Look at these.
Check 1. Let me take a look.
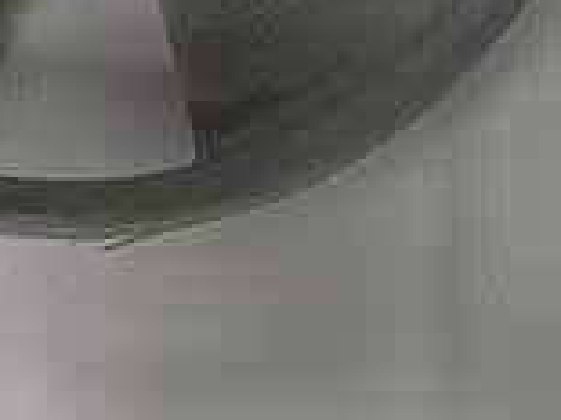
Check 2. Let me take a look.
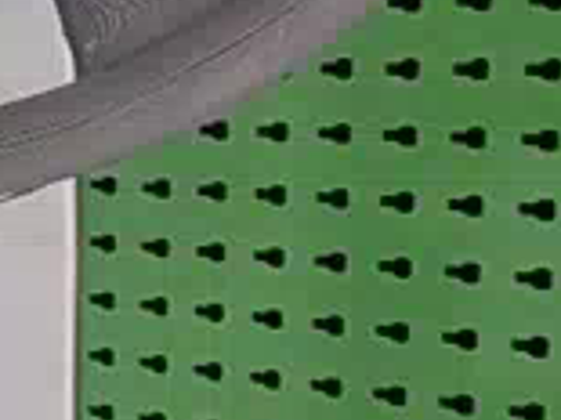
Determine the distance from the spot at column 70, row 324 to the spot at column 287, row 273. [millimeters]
That's roughly 199 mm.
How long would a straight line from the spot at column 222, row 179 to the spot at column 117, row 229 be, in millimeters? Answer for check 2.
The distance is about 105 mm.
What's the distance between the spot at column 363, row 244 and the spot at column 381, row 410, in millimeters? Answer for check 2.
Close to 129 mm.
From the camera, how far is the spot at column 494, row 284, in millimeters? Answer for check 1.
Close to 251 mm.
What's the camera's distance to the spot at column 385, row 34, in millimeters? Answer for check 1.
It's 221 mm away.
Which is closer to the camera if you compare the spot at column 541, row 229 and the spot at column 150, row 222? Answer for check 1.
It looks like the spot at column 150, row 222 is nearer.
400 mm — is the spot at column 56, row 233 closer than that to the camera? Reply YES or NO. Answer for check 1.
YES
